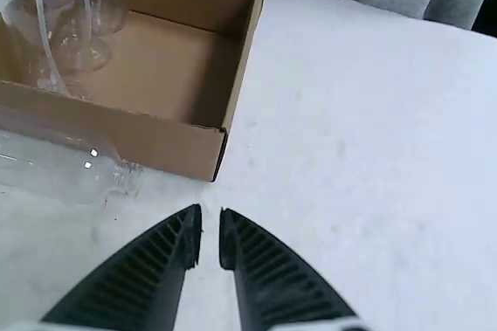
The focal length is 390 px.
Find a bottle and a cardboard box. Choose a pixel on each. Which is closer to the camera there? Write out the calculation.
Bottle: at (65, 166), depth ≈ 23.9 cm
Cardboard box: at (162, 102), depth ≈ 27.4 cm
Depths: 23.9 < 27.4
Answer: bottle
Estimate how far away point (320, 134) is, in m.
0.285
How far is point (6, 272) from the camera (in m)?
0.201
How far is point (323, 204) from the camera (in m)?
0.253
